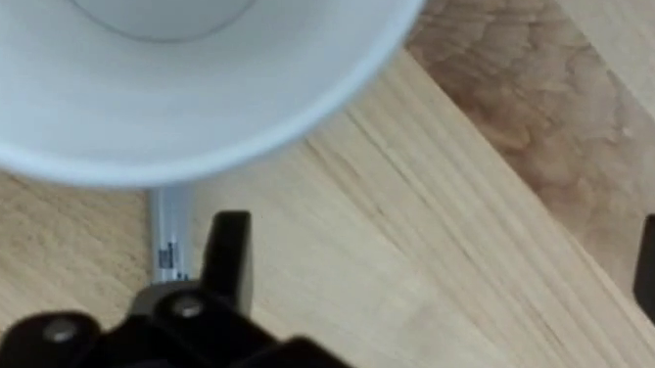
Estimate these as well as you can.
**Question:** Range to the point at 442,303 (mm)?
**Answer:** Approximately 231 mm.

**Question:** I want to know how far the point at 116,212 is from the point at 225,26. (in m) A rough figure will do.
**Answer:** It comes to 0.06 m.

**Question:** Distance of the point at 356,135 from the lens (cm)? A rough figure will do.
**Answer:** Maybe 21 cm.

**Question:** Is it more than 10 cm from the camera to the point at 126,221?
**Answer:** yes

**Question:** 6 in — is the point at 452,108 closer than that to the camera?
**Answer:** no

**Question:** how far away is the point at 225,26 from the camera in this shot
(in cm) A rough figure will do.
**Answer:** Looks like 19 cm.

